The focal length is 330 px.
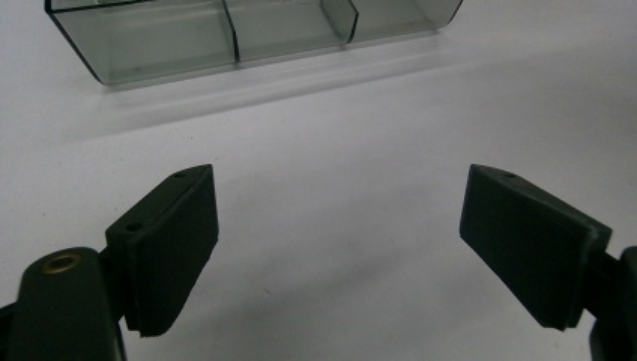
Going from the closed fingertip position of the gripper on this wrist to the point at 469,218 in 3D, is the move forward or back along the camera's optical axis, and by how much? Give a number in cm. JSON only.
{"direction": "back", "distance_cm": 2.3}

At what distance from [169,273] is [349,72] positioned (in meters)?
0.136

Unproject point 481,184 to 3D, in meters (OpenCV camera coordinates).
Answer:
(0.042, 0.001, 0.083)

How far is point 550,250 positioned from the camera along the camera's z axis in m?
0.066

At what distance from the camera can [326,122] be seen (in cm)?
15.6

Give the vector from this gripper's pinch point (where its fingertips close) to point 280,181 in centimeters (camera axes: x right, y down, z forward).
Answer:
(-2.6, -0.2, 2.8)

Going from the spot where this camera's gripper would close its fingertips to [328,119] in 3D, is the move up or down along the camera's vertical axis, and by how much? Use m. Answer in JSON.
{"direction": "up", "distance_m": 0.031}

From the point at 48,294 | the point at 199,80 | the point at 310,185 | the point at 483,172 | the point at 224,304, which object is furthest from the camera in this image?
the point at 199,80

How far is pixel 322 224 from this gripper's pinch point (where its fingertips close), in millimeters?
28

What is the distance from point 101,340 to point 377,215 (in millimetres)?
106

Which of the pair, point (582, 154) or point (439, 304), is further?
point (582, 154)

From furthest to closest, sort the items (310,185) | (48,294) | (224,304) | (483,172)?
(310,185), (224,304), (483,172), (48,294)

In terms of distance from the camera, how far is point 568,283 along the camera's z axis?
2.47 inches

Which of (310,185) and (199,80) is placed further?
(199,80)

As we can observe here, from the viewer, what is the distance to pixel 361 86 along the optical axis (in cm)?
16.9

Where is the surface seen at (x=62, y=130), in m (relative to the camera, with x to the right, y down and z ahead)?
(-0.111, -0.022, 0.140)

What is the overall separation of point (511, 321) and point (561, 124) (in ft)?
0.364

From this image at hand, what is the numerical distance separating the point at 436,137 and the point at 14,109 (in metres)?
0.192

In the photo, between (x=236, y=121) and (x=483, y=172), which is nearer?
(x=483, y=172)

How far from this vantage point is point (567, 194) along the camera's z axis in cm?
15.1

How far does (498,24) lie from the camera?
0.668 ft

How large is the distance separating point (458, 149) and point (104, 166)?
0.520ft

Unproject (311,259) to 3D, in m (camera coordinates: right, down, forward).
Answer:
(-0.003, 0.030, 0.126)

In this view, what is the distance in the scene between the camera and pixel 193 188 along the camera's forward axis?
0.267 ft

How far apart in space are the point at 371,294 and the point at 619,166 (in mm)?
145

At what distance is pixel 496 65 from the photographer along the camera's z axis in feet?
0.612

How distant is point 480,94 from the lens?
0.175 m
